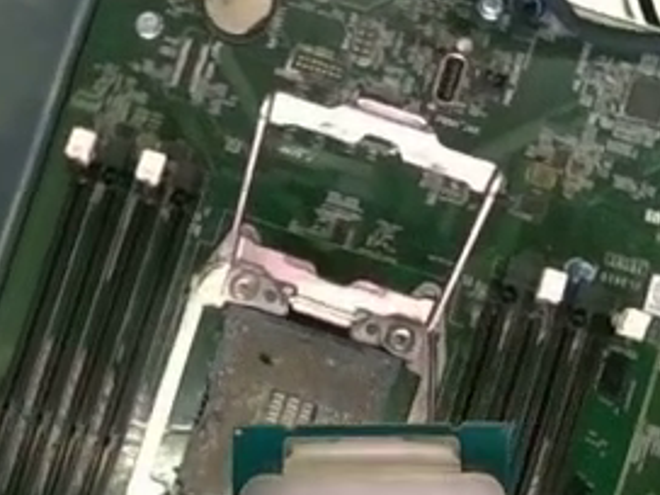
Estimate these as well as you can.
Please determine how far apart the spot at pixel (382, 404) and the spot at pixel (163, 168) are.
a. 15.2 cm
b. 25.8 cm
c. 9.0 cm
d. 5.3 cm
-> c
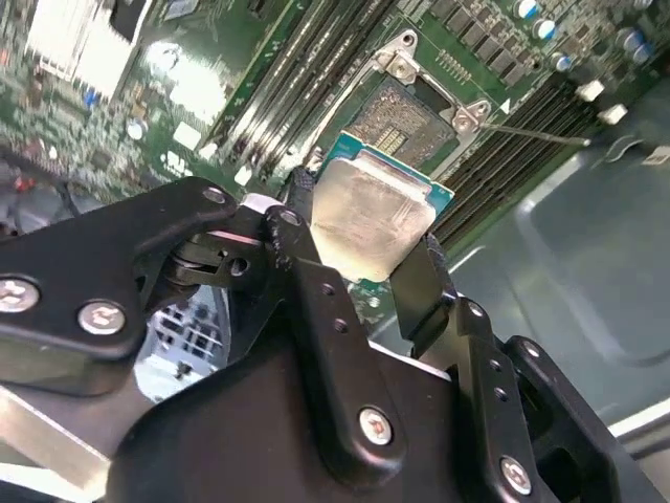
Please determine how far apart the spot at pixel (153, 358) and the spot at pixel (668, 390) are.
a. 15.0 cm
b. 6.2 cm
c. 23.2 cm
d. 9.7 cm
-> c
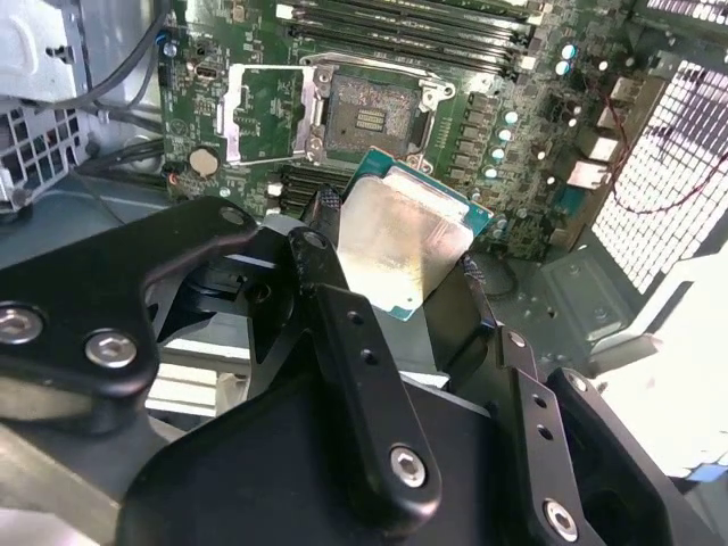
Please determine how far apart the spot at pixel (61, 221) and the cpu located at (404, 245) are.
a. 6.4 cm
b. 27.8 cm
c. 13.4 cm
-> b
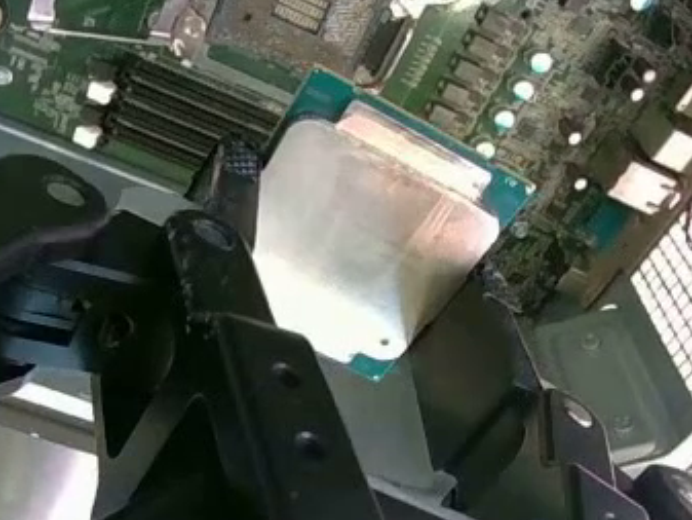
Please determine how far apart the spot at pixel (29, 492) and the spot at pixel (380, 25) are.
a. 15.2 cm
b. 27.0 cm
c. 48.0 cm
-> b
